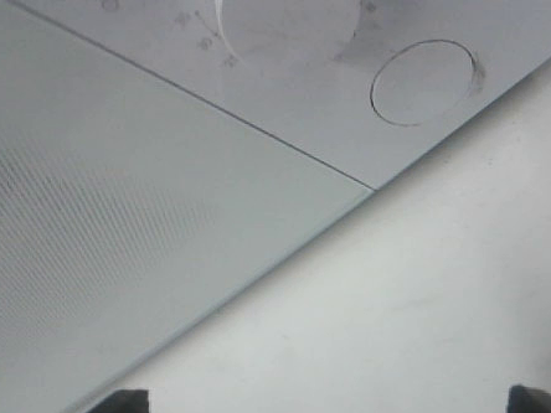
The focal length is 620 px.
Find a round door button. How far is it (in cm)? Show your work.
Location: (423, 81)
Endpoints: (374, 102), (471, 62)
Size in pixels = sqrt((471 - 374)^2 + (102 - 62)^2) = 105 px
True size ≈ 3.5 cm
Depth = focal length * true size / size in pixels = 620 * 3.5 / 105 = 20.7 cm
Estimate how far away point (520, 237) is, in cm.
21.5
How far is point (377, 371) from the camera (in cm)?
24.0
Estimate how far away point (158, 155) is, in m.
0.223
